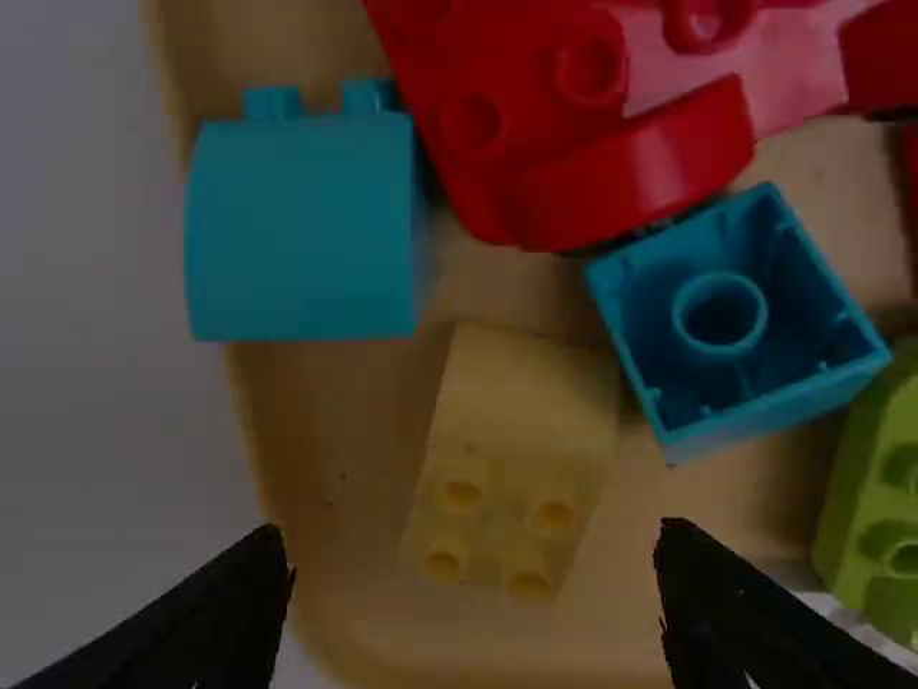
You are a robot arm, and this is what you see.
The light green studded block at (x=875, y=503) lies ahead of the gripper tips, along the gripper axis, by 0.005 meters.
